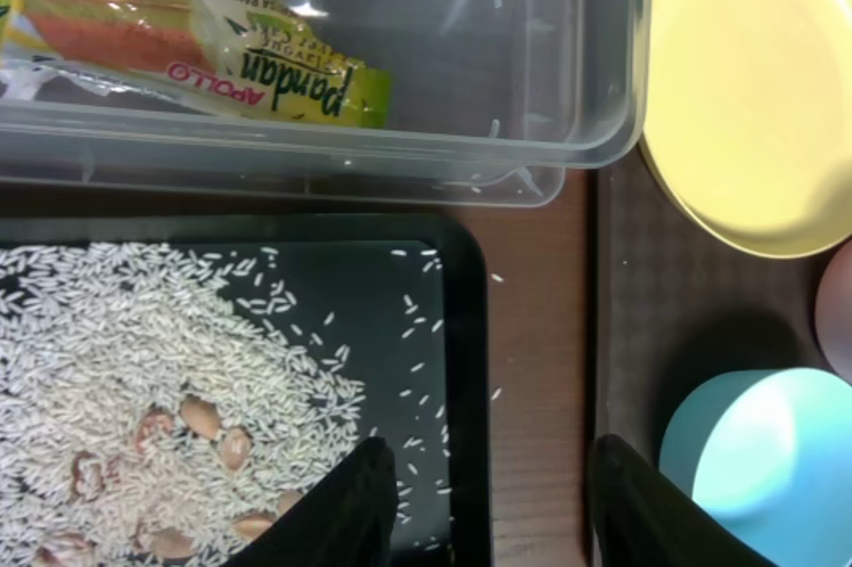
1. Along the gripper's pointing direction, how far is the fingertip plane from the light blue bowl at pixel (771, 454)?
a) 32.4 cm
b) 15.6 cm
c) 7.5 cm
b
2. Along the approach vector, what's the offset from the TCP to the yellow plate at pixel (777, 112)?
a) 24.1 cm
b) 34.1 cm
a
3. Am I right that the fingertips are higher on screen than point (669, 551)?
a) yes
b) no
a
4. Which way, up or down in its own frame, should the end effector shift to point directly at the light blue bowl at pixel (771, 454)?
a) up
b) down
b
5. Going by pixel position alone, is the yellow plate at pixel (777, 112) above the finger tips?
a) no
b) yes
b
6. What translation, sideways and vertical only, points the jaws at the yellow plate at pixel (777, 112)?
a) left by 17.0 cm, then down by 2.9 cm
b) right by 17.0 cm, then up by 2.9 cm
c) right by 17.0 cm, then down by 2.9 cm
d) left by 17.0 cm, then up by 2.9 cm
b
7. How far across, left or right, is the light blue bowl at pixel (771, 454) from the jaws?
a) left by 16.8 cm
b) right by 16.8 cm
b
